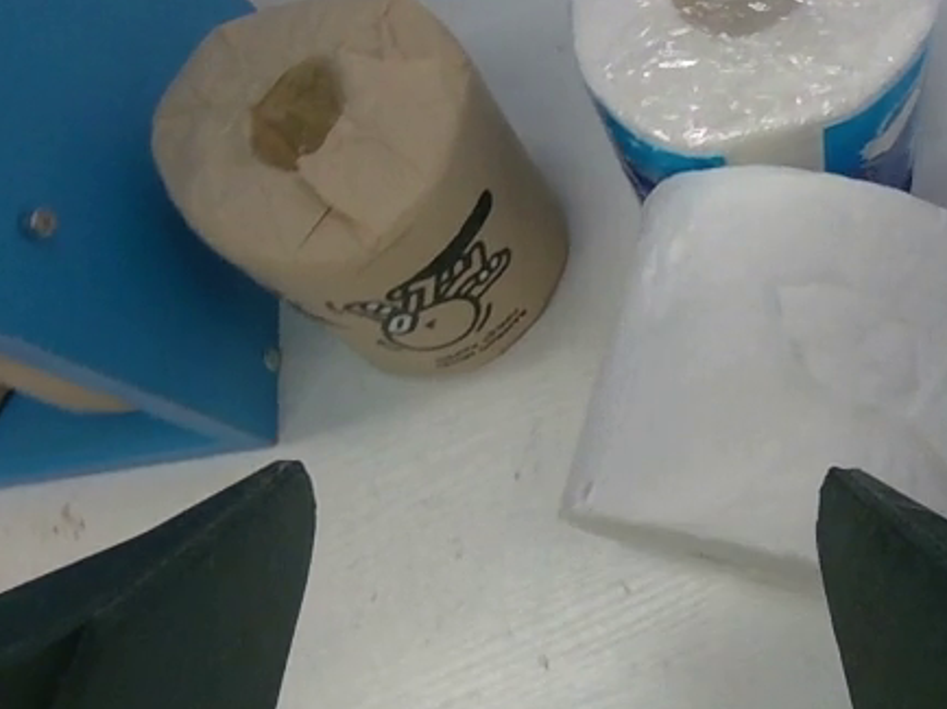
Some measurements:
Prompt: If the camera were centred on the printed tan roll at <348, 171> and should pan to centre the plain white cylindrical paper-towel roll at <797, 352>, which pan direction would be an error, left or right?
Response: left

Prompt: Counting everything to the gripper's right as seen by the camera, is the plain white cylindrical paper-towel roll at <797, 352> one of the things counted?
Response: yes

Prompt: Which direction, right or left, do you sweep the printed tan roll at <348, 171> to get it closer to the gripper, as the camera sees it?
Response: right

